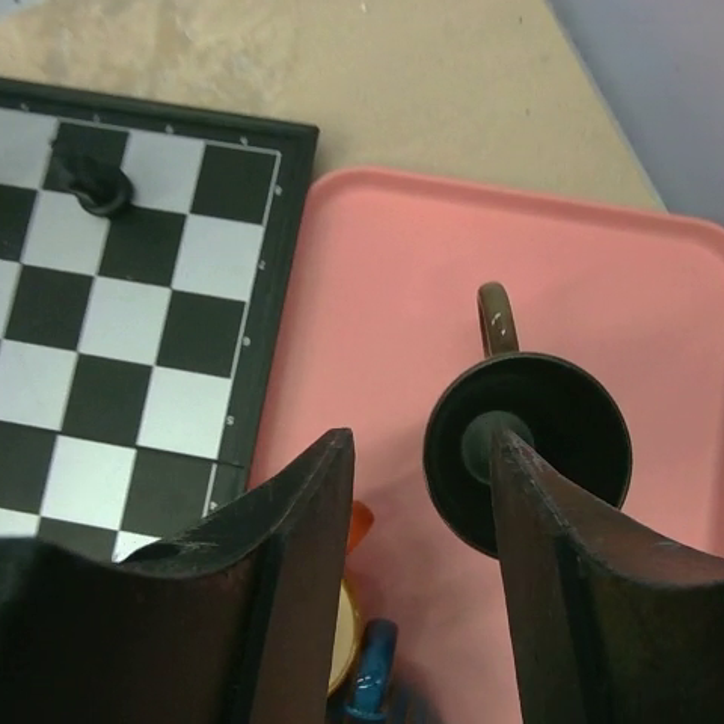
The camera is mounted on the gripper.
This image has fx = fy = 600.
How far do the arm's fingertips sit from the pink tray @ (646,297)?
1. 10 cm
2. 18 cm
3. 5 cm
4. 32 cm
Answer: 2
